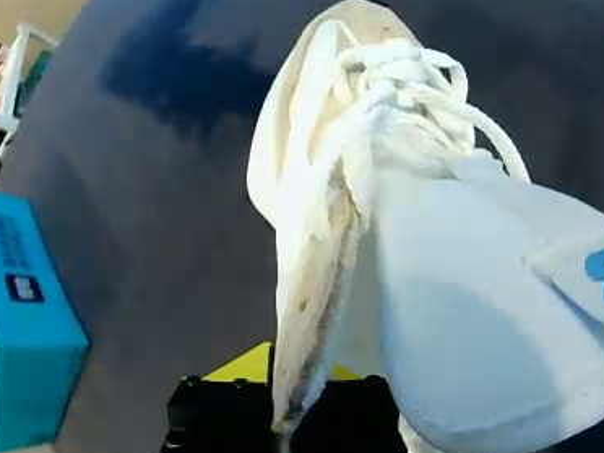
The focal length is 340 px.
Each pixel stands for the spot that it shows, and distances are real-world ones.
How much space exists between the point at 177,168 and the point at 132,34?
0.302 meters

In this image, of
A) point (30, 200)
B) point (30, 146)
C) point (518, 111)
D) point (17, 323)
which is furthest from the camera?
point (30, 146)

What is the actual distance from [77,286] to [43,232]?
0.163m

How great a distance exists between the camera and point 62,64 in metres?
0.563

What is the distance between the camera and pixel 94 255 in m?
0.393

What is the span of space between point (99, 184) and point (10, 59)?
1.473 metres

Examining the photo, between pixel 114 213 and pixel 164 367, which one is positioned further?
pixel 114 213

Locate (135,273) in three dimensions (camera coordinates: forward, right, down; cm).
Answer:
(35.4, -18.7, 5.5)

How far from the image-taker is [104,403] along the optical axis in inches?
14.09

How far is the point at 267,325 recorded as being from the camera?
0.280 metres

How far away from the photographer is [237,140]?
319mm

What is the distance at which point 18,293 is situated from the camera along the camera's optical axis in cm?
33.9

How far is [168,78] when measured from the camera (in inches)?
14.97

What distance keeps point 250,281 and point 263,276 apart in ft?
0.046

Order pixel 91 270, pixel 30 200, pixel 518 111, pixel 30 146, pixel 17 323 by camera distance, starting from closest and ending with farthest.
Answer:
1. pixel 518 111
2. pixel 17 323
3. pixel 91 270
4. pixel 30 200
5. pixel 30 146

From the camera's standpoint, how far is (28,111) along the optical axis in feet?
2.019

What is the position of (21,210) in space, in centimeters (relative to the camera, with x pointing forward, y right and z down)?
(48.1, -51.8, -2.4)

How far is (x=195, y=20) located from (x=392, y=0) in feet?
0.853

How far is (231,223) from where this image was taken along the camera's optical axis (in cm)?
30.9

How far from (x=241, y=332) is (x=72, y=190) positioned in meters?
0.366

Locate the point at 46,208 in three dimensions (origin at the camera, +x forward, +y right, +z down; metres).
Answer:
(0.476, -0.443, -0.027)

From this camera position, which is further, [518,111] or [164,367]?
[164,367]

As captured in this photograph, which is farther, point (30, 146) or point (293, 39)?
point (30, 146)
